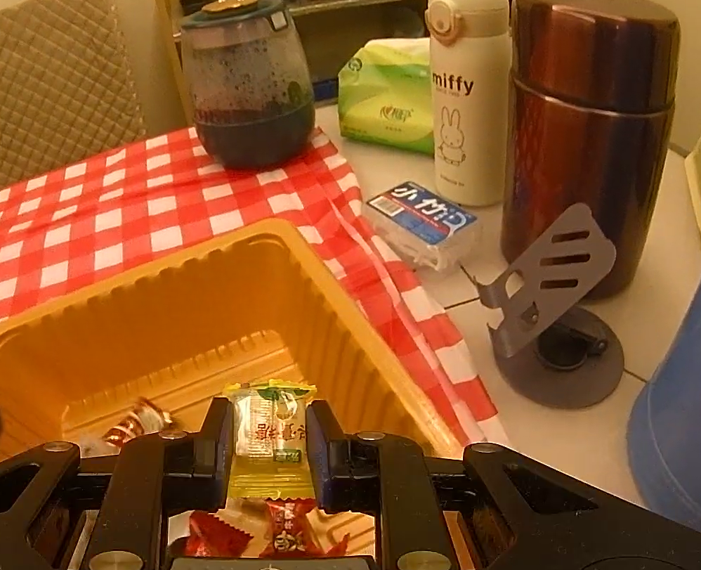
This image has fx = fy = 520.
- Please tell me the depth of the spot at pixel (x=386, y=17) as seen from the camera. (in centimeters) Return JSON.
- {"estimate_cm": 117.1}
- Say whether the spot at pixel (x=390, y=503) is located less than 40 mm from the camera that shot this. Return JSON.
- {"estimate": false}
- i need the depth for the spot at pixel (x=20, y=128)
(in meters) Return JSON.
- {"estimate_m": 0.996}
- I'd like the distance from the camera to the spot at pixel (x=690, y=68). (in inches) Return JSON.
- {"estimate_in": 30.2}
